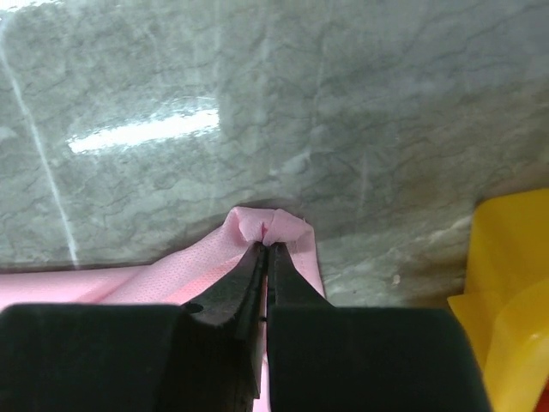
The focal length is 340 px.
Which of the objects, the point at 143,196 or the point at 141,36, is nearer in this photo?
the point at 141,36

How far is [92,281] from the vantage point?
161 millimetres

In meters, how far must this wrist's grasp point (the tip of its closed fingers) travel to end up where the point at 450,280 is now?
0.093

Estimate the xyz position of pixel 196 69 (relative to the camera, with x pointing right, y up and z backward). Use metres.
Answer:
(-0.027, 0.043, -0.106)

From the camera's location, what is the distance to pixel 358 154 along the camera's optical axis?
124mm

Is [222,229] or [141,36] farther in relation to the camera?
[222,229]

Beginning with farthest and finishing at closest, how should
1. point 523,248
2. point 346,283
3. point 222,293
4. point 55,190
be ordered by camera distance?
point 346,283 → point 55,190 → point 523,248 → point 222,293

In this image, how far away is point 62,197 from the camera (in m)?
0.137

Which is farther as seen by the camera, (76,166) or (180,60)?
(76,166)

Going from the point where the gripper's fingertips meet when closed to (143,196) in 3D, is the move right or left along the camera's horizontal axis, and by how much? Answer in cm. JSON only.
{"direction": "left", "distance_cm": 5.0}

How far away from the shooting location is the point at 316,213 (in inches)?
5.54

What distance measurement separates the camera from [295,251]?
5.90 inches

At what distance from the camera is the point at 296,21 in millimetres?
97

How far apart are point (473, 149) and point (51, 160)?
0.157 m

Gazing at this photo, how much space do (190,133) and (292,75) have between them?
41mm

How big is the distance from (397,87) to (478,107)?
0.096 feet

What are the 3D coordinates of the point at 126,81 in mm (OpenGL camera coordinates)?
(-50, 40, -108)

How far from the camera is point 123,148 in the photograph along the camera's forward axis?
0.403 feet

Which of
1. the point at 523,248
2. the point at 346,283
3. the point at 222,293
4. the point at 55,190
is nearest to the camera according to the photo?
the point at 222,293

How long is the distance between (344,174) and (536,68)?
6.9cm

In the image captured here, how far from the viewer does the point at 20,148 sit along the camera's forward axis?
12.3 centimetres

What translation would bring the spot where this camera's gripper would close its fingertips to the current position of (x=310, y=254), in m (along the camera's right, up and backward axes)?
(0.019, -0.004, -0.004)

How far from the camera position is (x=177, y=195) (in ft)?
0.445

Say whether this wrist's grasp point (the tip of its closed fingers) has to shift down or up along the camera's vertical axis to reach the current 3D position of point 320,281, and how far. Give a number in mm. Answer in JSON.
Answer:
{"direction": "down", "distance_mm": 19}

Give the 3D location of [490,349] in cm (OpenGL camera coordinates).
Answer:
(6.7, -4.7, -10.7)

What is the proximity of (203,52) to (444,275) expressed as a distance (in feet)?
0.478
